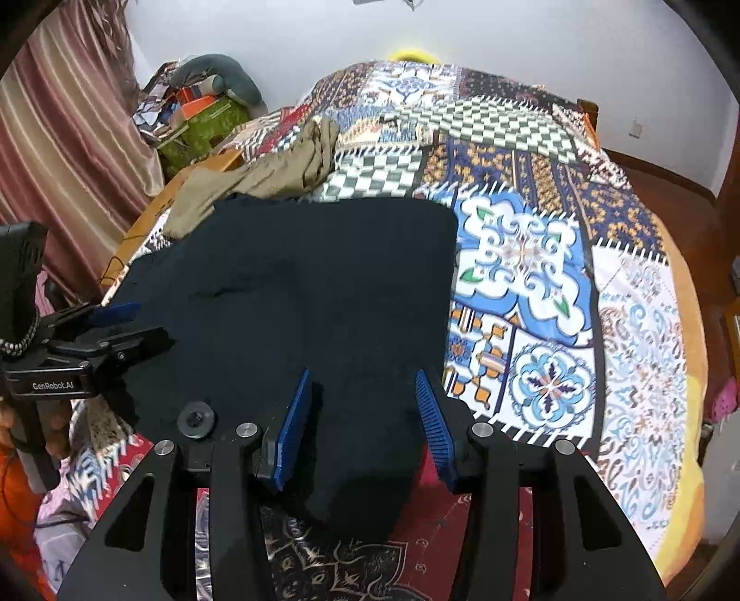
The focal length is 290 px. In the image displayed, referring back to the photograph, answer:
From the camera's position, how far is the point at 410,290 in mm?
161

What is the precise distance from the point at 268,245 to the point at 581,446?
0.238 m

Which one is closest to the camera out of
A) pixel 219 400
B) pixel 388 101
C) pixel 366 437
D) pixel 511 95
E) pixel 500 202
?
pixel 366 437

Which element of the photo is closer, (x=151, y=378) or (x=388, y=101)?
(x=151, y=378)

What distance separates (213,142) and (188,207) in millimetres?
907

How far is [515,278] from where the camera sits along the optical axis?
0.610 feet

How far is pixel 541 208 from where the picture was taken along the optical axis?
8.70 inches

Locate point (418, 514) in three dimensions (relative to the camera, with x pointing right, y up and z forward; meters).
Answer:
(0.025, -0.089, 0.098)

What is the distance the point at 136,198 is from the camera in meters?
1.216

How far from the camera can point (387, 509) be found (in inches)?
3.99

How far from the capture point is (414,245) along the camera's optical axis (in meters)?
0.173

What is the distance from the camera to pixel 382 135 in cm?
31.4

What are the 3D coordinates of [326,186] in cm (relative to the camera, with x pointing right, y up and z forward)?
(-3.8, 13.3, 29.3)

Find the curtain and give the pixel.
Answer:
(60, 139)

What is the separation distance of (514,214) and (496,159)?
11.4 cm

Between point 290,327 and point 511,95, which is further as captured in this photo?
point 511,95

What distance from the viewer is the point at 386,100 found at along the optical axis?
0.458m

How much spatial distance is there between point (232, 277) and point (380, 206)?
4.55 inches
